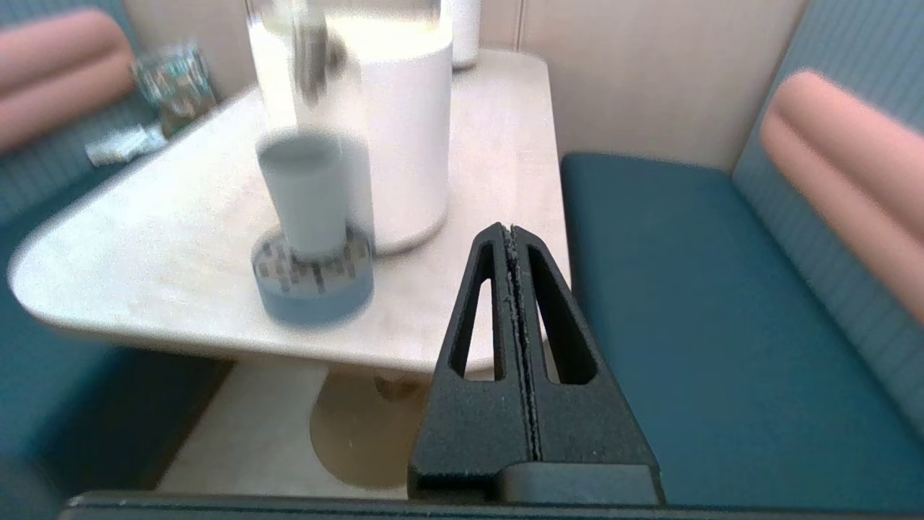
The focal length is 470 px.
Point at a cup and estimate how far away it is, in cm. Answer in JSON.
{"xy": [299, 156], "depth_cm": 44.9}
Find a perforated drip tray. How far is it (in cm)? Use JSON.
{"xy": [315, 289], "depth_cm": 44.5}
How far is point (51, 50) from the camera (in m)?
1.185
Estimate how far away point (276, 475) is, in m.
1.087
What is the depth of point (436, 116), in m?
0.512
